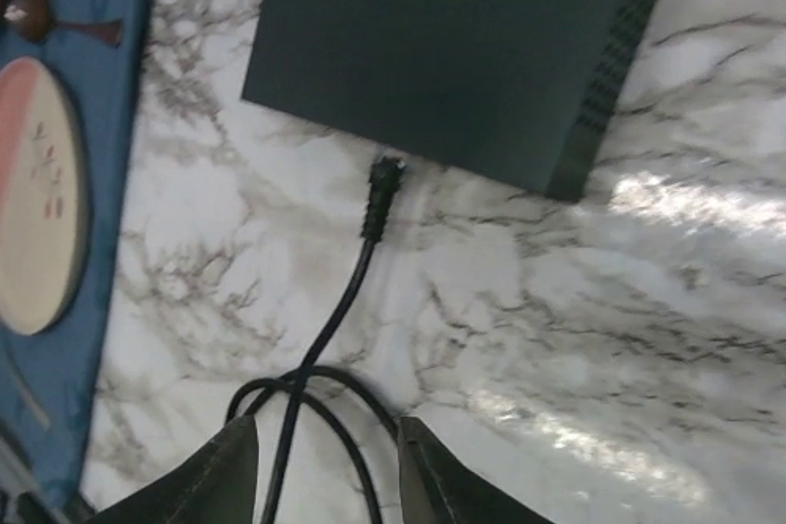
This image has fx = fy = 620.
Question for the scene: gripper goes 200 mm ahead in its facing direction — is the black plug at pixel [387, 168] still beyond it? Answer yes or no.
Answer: No
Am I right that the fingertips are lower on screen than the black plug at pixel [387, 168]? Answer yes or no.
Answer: Yes
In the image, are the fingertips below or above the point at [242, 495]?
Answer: Above
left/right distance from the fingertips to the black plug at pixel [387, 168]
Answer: Right by 0.8 in
